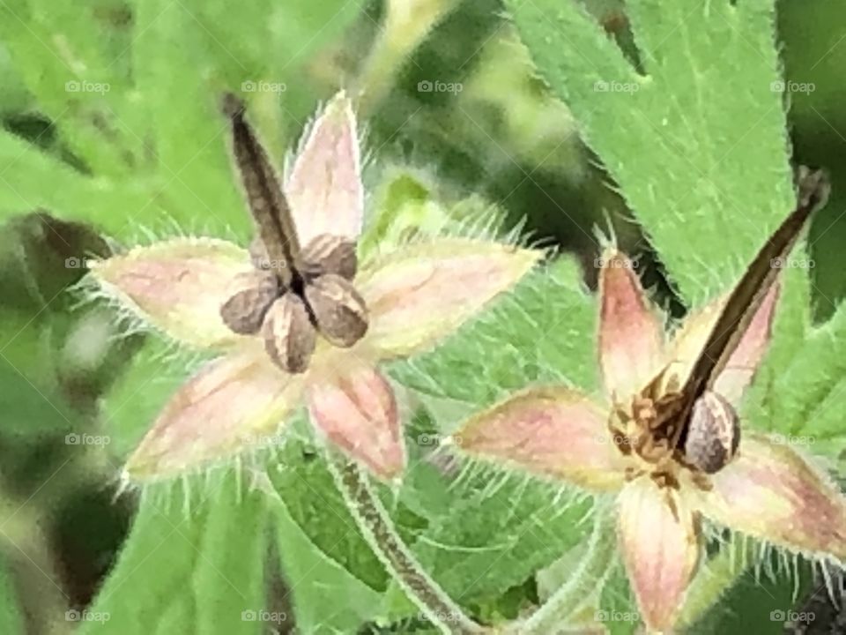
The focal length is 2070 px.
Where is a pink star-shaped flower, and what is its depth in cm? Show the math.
Location: (268, 332)
Edges: (127, 463), (536, 251)
Apparent size = √((536 - 127)² + (463 - 251)²) = 461 px
Real size ≈ 1.4 cm
Distance = focal length × real size / apparent size = 2070 × 1.4 / 461 = 6.3 cm
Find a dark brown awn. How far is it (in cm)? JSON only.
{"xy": [695, 398], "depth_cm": 6.0}
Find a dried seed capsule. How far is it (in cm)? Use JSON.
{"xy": [712, 433], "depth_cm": 6.0}
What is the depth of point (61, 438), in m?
0.072
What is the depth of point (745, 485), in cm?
6.2
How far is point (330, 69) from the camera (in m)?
0.071
